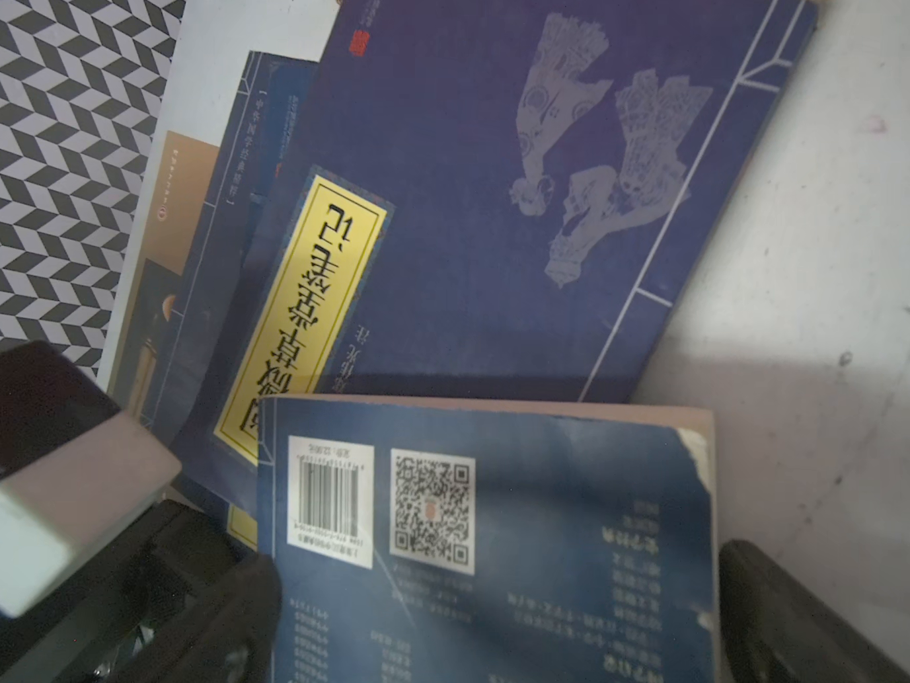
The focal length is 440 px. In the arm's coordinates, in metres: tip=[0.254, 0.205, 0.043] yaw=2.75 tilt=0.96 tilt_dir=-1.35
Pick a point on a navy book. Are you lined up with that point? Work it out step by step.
Navy book: pixel (486, 541)
Spot straight below the gripper: (549, 545)
Error right in the picture ≈ 0.011 m (measured in the arm's xy plane; from this camera angle, the point appears left of the landing spot)
Error up in the picture ≈ 0.008 m
Picture right, in the arm's axes = (cos(yaw), sin(yaw)) = (cos(2.75), sin(2.75)) = (-0.924, 0.382)
Picture up, in the arm's axes = (-sin(yaw), cos(yaw)) = (-0.382, -0.924)
Move = error right · picture right + error up · picture up = 0.011 · (-0.924, 0.382) + 0.008 · (-0.382, -0.924) = (-0.013, -0.003) m
Target = tip + move = (0.254, 0.205) + (-0.013, -0.003) = (0.241, 0.202) m
Distance to move = √((-0.013)² + (-0.003)²) = 0.013 m
Lined up (within 0.02 m)? 0.013 < 0.02, so yes
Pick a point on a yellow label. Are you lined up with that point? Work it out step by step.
Yellow label: pixel (337, 232)
Spot straight below the gripper: (549, 545)
Error right in the picture ≈ -0.048 m
Error up in the picture ≈ 0.086 m
Picture right, in the arm's axes = (cos(yaw), sin(yaw)) = (cos(2.75), sin(2.75)) = (-0.924, 0.382)
Picture up, in the arm's axes = (-sin(yaw), cos(yaw)) = (-0.382, -0.924)
Move = error right · picture right + error up · picture up = -0.048 · (-0.924, 0.382) + 0.086 · (-0.382, -0.924) = (0.012, -0.098) m
Target = tip + move = (0.254, 0.205) + (0.012, -0.098) = (0.266, 0.107) m
Distance to move = √(0.012² + (-0.098)²) = 0.099 m
Lined up (within 0.02 m)? 0.099 ≥ 0.02, so no
